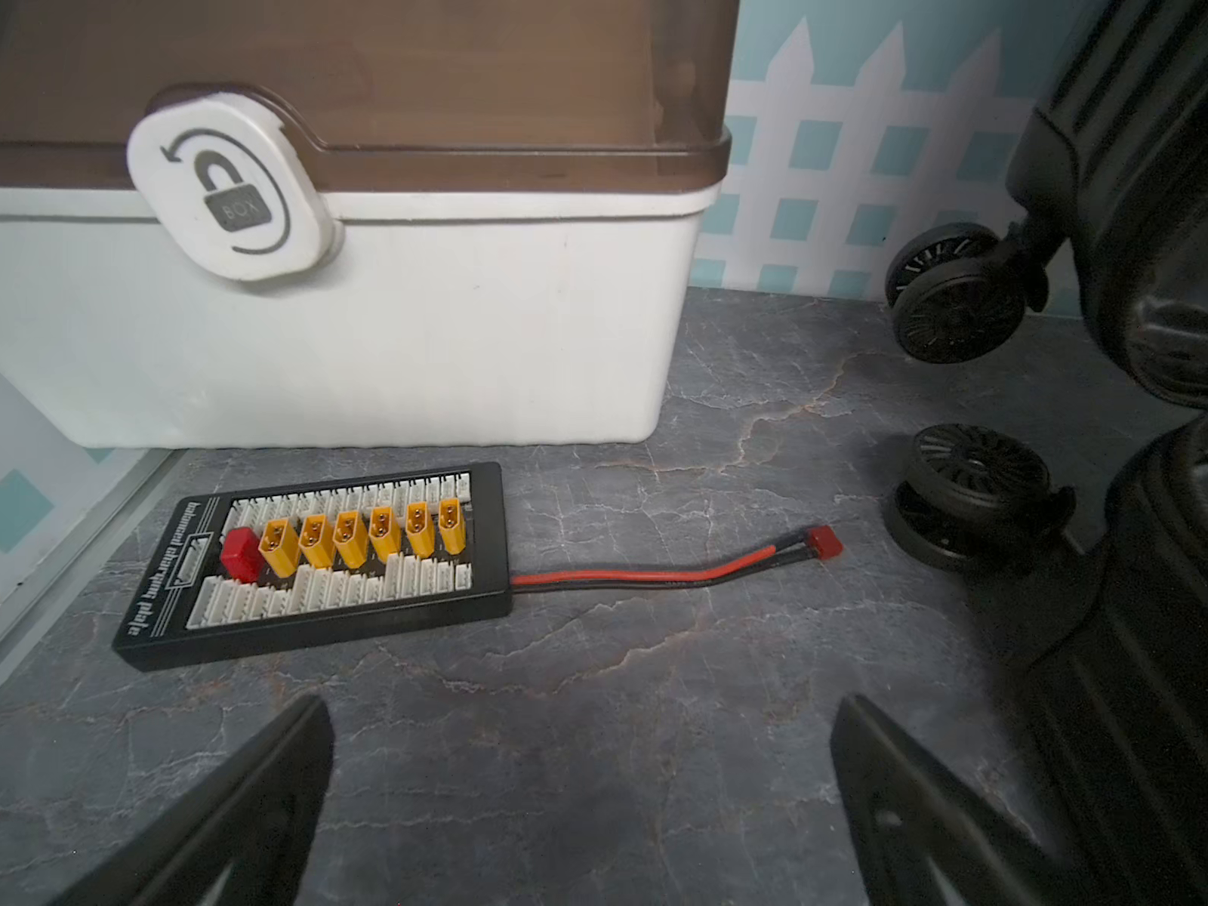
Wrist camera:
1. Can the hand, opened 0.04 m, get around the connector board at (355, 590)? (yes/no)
no
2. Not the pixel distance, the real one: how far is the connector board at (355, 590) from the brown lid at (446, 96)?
16.4 cm
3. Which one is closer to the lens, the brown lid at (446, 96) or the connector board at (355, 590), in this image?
the brown lid
